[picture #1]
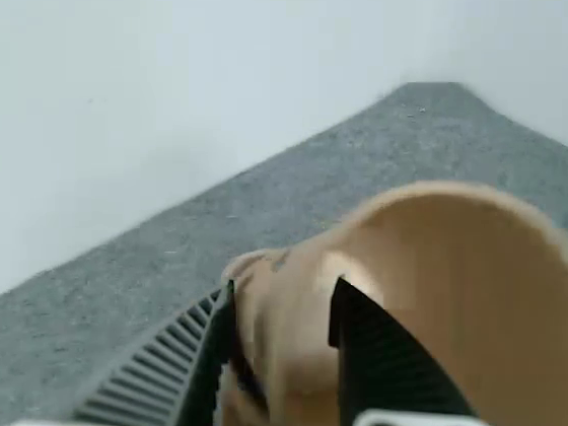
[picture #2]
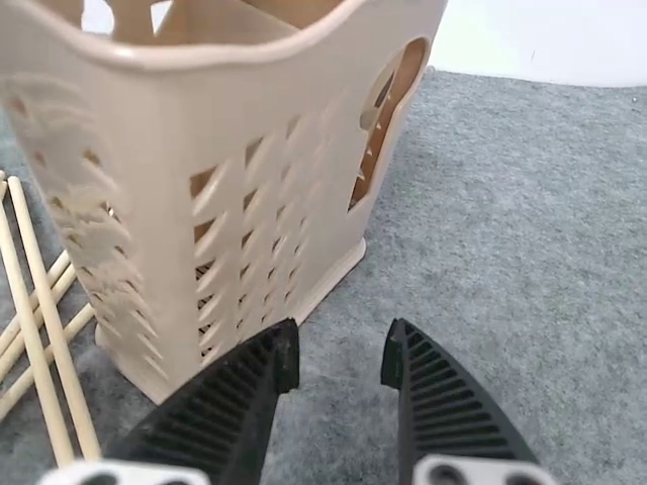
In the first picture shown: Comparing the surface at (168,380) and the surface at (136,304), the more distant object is the surface at (136,304).
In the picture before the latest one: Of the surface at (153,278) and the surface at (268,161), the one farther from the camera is the surface at (268,161).
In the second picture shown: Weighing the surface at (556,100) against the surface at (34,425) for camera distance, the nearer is the surface at (34,425).
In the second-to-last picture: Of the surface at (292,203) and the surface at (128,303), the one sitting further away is the surface at (292,203).
